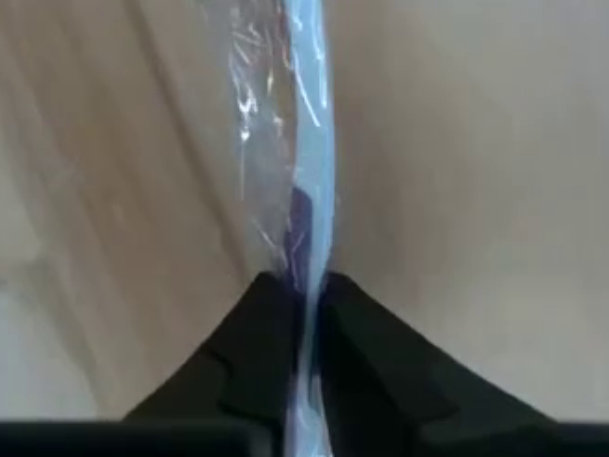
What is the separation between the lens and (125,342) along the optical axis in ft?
0.381

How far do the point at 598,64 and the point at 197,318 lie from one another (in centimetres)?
8.0

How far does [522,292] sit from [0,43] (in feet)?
0.330

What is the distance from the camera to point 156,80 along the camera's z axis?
99 mm

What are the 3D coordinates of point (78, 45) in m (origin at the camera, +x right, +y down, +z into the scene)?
(-0.038, -0.031, 0.097)

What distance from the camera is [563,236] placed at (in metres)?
0.108

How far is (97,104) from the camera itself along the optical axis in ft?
0.330

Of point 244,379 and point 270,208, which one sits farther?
point 270,208

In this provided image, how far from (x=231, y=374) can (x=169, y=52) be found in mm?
56

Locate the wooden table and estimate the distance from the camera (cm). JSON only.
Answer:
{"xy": [543, 138], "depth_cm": 10.2}

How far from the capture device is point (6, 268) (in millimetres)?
111

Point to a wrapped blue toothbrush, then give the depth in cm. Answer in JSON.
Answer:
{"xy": [290, 101], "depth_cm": 10.0}

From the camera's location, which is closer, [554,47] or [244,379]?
[244,379]

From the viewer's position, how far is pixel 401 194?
4.15 inches

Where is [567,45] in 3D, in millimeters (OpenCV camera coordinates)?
(41, -29, 97)

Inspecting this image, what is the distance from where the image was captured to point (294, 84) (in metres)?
0.099

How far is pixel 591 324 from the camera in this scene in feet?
0.371
